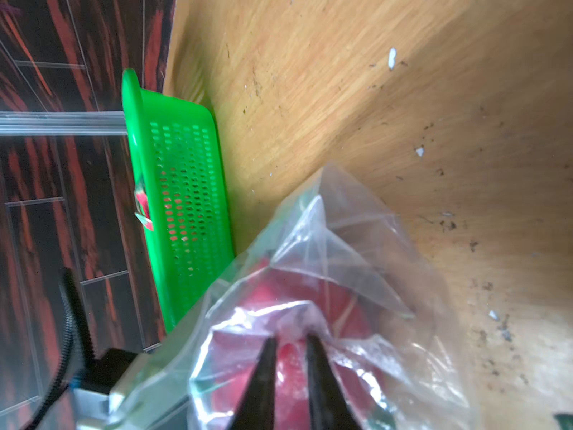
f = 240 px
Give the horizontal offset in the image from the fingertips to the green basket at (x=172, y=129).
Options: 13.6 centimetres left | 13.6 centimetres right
13.6 centimetres left
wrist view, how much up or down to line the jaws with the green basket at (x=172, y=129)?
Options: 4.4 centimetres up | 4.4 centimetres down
4.4 centimetres up
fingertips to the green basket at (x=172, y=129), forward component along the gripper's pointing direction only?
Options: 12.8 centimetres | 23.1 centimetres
23.1 centimetres
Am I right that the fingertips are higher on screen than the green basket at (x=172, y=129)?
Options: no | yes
no
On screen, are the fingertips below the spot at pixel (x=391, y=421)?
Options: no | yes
no
